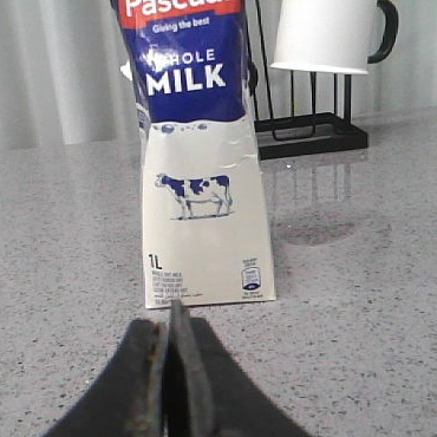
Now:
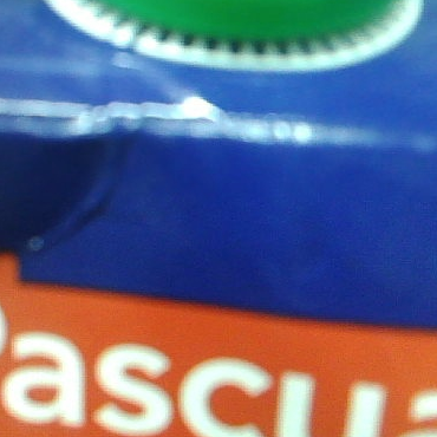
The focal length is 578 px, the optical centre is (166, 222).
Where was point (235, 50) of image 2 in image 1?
out of view
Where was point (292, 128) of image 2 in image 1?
out of view
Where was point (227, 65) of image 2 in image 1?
out of view
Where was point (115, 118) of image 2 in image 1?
out of view
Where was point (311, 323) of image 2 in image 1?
out of view
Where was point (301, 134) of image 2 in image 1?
out of view
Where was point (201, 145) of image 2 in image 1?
out of view
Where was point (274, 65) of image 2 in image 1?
out of view
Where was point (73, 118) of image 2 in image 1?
out of view
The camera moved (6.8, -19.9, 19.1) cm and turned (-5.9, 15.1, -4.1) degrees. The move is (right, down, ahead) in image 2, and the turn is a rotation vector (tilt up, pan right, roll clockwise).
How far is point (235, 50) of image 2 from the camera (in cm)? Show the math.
In image 1: out of view, so can't triangulate
Depth ≈ 5.5 cm
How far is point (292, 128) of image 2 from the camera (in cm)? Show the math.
In image 1: out of view, so can't triangulate
Depth ≈ 4.5 cm
